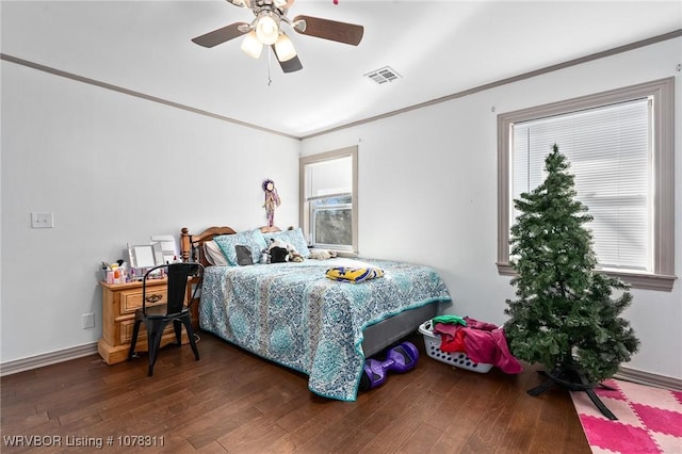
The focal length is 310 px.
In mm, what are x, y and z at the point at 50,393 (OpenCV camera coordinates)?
(-2080, 1194, 2232)

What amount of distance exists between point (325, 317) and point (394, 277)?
886 mm

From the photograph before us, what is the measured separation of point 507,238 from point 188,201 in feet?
11.5

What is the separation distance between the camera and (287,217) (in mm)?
4844

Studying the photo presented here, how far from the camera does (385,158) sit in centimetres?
396

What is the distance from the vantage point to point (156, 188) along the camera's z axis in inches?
136

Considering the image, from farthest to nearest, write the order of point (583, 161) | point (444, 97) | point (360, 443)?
point (444, 97)
point (583, 161)
point (360, 443)

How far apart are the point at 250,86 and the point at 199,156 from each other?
1168 millimetres

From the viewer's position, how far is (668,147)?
2.28 m

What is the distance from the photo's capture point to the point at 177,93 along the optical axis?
3.30 metres

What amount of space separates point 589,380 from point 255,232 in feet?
11.5

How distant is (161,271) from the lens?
10.3 feet

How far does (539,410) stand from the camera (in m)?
2.01

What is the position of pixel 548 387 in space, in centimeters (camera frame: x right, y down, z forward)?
(146, 113, 220)

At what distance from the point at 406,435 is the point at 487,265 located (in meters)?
1.88

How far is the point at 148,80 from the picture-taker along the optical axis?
300 centimetres

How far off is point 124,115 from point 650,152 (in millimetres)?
4694

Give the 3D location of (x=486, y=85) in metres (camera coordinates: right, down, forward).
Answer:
(1.45, -1.41, 3.11)

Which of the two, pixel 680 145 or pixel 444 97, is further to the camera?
pixel 444 97

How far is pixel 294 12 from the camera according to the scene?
2.07 metres

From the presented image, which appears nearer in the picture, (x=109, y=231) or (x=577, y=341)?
(x=577, y=341)

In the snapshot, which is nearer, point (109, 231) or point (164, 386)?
point (164, 386)

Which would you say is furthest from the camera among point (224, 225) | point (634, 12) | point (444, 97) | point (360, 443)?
point (224, 225)
